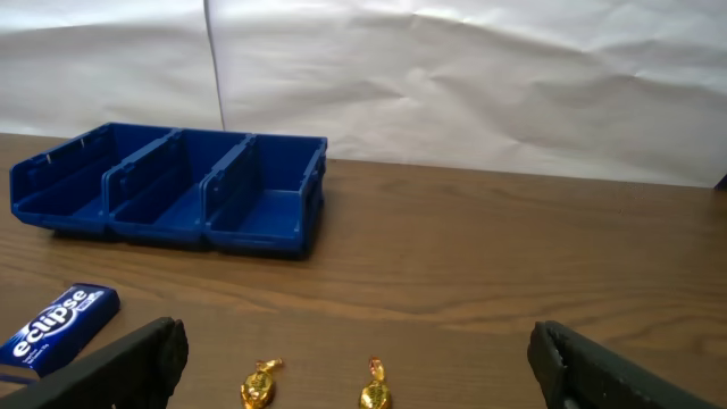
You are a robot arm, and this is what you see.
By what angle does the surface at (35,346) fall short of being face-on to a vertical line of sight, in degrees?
6
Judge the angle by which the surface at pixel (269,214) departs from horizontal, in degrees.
1
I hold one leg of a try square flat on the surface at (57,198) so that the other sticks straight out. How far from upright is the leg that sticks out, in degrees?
85
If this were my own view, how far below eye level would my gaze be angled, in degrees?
30
